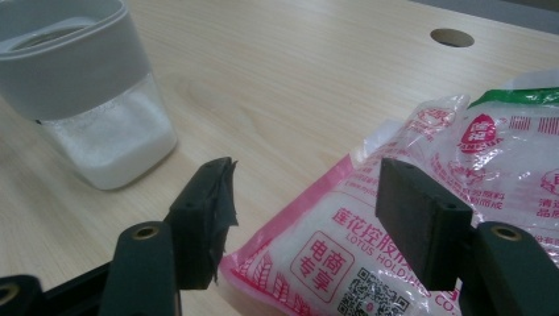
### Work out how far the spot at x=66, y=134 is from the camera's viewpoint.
Roughly 16.0 cm

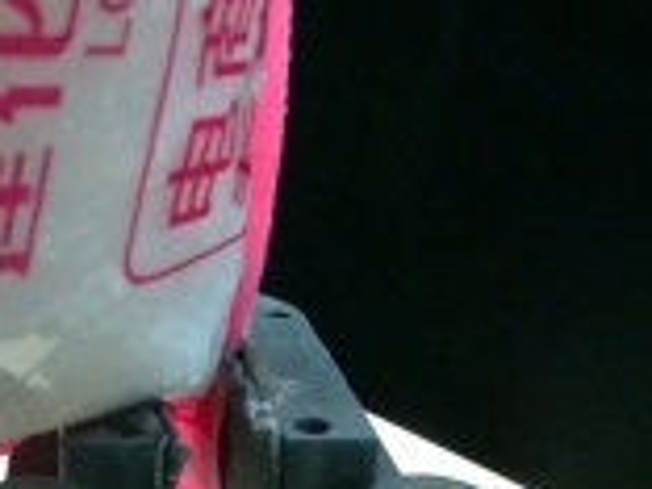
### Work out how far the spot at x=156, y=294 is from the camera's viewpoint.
Roughly 8.5 cm

